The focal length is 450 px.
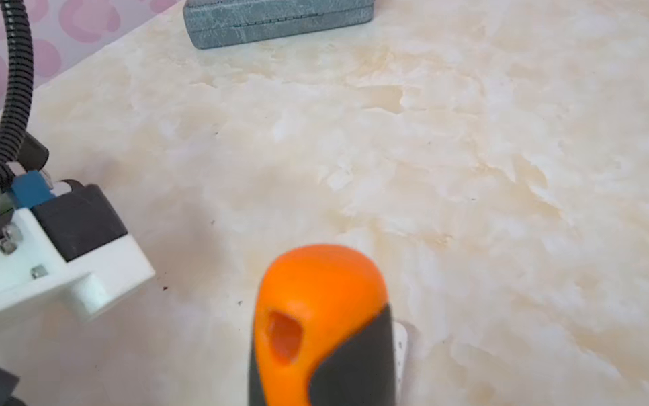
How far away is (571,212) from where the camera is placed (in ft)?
0.829

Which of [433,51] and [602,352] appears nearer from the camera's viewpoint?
[602,352]

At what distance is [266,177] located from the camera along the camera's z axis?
297 mm

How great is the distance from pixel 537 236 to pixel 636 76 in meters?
0.151

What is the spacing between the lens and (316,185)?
28.7 centimetres

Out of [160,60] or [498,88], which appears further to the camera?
[160,60]

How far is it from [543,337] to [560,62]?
0.680 ft

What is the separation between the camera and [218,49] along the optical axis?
40.7cm

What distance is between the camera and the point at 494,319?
0.716ft

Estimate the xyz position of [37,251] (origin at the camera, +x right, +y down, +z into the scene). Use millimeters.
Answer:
(-110, 18, 168)

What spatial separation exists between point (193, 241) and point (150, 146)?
10.2 cm

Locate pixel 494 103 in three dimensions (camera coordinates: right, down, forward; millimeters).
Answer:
(114, -62, 317)

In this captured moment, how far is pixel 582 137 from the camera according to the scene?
287 mm

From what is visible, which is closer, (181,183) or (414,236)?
(414,236)

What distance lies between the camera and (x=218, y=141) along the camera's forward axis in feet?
1.073

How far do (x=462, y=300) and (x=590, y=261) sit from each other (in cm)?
6.9

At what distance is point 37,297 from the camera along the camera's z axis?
0.158 m

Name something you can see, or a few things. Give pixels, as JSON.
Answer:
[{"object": "screwdriver", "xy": [320, 402]}]
